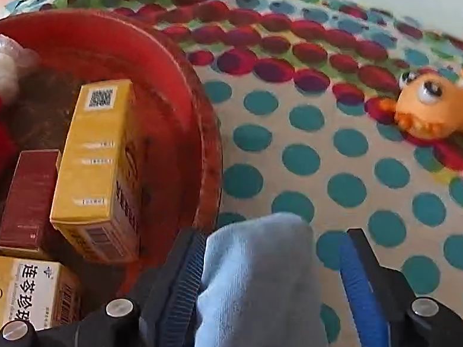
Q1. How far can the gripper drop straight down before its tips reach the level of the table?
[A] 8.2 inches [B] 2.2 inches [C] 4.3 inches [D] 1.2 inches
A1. B

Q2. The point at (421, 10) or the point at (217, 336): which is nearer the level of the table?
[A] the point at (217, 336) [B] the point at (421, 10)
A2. B

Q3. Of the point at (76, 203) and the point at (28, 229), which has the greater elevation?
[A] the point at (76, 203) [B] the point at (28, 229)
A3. A

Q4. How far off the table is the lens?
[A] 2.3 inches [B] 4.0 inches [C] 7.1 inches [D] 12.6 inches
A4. C

